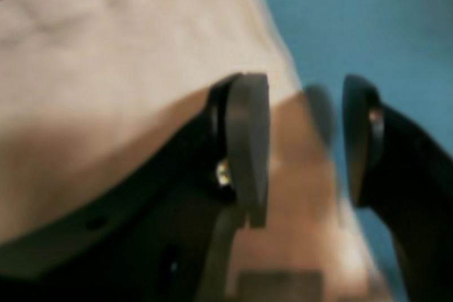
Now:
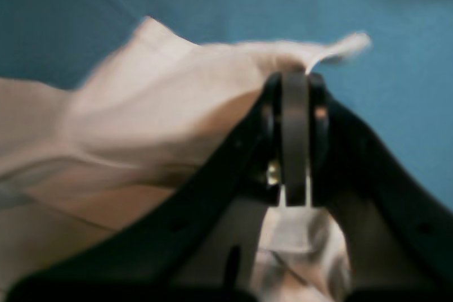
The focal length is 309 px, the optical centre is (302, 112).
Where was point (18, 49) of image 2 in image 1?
out of view
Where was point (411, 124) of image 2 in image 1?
out of view
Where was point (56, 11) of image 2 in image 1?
out of view
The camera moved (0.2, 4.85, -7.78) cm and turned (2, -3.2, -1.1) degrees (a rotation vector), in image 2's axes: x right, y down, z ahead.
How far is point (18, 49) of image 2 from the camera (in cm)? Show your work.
Same point in image 1: out of view, so can't triangulate
Estimated depth ≈ 22.7 cm
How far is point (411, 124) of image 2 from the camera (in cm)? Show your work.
Same point in image 1: out of view, so can't triangulate
Estimated depth ≈ 19.6 cm
